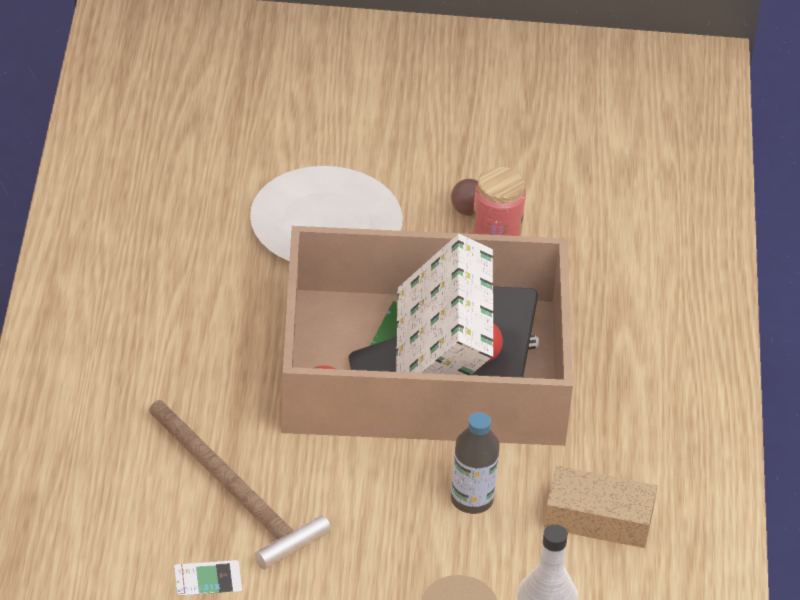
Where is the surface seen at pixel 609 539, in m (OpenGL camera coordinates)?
(0.285, -0.326, -4.064)

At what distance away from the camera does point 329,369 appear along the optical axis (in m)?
4.109

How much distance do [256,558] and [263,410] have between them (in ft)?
0.936

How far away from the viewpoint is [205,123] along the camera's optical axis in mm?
4652

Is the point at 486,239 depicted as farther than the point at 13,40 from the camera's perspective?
No

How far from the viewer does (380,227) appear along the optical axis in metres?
4.484

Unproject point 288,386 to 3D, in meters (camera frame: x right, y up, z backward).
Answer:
(-0.154, -0.119, -4.117)

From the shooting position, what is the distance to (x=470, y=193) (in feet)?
14.724

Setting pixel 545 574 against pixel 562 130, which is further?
pixel 562 130

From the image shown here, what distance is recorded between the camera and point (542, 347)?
14.197 ft

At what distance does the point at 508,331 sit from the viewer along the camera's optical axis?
4.294 m

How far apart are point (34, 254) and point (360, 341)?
0.511 m

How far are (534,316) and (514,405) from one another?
0.880 feet

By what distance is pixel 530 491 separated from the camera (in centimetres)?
412.6

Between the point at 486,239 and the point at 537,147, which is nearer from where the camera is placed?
the point at 486,239

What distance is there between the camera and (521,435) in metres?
4.179

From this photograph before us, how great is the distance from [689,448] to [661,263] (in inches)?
14.95
